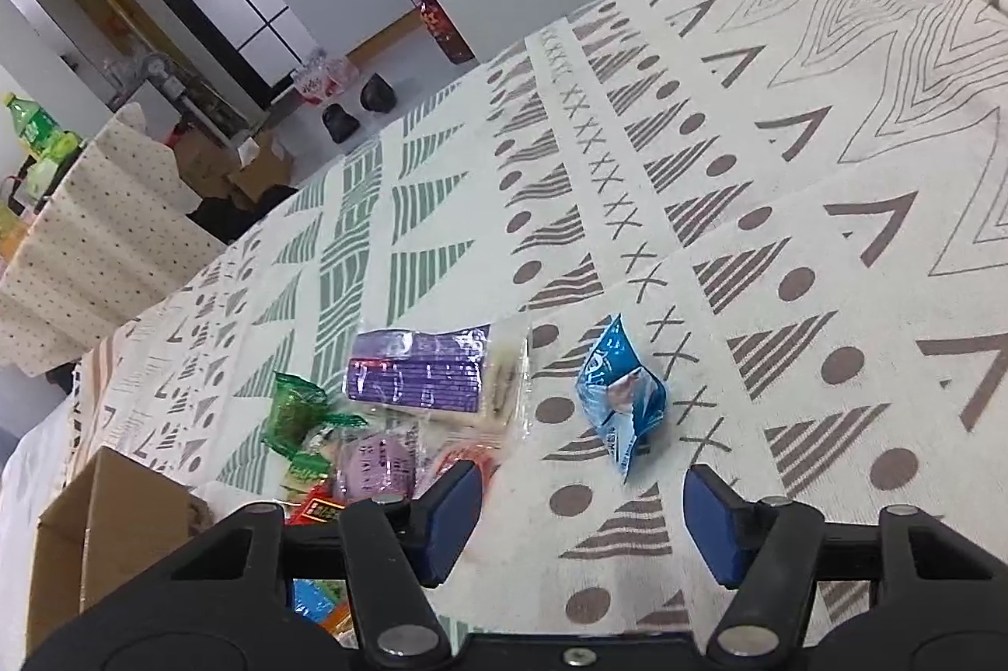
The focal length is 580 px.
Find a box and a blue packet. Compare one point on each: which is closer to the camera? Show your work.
Box: pixel (207, 164), depth ≈ 181.6 cm
Blue packet: pixel (622, 395), depth ≈ 22.2 cm
Compare the depths: 22.2 < 181.6
Closer to the camera: blue packet
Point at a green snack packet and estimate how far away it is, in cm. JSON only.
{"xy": [298, 405], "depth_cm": 32.6}
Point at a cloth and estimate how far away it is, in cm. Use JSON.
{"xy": [112, 244], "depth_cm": 75.1}
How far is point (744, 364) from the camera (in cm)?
22.8
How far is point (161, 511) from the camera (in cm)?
28.9
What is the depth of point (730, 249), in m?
0.263
